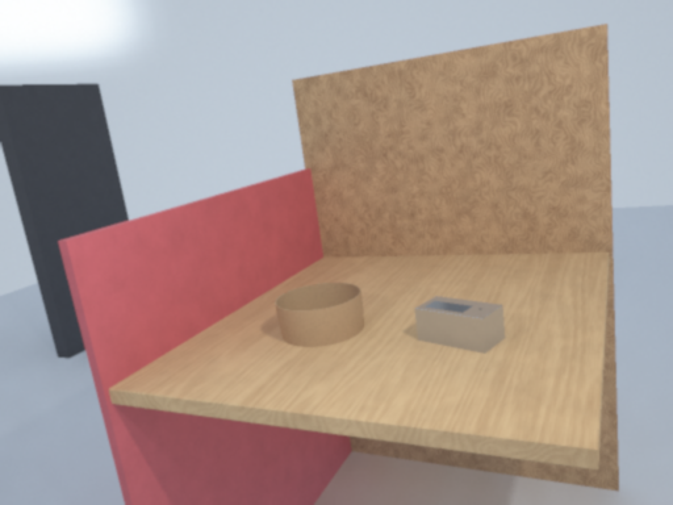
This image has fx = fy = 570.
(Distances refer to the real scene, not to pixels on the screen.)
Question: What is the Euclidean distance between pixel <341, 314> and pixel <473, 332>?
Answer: ~25 centimeters

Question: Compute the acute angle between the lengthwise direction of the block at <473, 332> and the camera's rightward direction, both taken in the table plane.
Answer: ~43°

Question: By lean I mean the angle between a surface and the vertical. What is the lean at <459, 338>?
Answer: ~0°

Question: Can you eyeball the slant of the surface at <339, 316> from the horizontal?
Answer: ~88°

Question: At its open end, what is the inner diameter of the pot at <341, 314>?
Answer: ~17 centimeters

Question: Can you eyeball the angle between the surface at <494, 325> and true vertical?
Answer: ~0°

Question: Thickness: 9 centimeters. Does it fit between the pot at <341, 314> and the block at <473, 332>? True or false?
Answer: true

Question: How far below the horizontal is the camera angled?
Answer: ~13°

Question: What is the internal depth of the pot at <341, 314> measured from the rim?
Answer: ~7 centimeters

